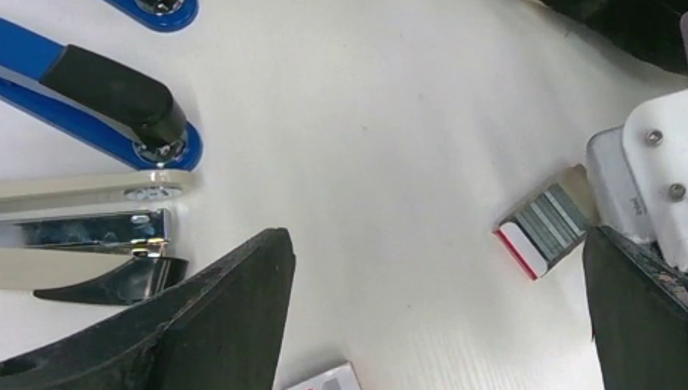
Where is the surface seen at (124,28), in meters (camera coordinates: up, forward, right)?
(0.099, 0.397, -0.128)

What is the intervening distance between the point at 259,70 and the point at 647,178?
0.268 meters

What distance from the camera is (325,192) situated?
381 millimetres

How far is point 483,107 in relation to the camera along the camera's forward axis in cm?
40.8

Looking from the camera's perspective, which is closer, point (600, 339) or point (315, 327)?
point (600, 339)

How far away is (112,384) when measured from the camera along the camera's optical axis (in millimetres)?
73

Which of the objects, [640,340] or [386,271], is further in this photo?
[386,271]

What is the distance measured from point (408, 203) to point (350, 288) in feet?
0.201

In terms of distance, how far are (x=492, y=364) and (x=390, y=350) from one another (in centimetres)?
6.0

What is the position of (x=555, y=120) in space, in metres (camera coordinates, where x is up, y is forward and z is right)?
(0.050, 0.411, 0.142)

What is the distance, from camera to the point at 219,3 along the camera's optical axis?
0.408m

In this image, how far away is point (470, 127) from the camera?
1.320 ft

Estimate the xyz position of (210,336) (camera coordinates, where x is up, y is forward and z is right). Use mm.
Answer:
(-21, 100, -19)

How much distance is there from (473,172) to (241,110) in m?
0.146

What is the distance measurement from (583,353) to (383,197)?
15.2cm

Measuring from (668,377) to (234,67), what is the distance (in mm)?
345

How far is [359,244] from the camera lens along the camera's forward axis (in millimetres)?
375

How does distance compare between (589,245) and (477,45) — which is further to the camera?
(477,45)

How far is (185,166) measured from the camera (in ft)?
1.223

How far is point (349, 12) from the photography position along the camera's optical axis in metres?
0.416

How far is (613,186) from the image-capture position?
18.9 cm

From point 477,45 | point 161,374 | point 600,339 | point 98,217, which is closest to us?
point 161,374

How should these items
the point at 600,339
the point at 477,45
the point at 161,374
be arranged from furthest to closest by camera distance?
1. the point at 477,45
2. the point at 600,339
3. the point at 161,374
